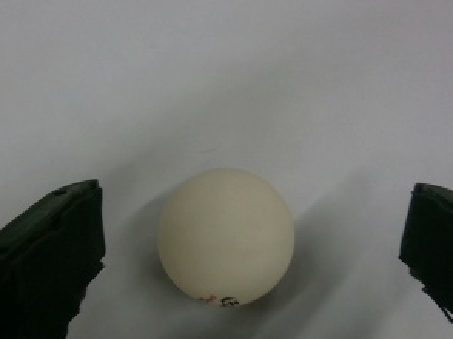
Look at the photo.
The cream ball width?
3.7 cm

Along the viewing direction, how far away is the cream ball?
8.4 cm

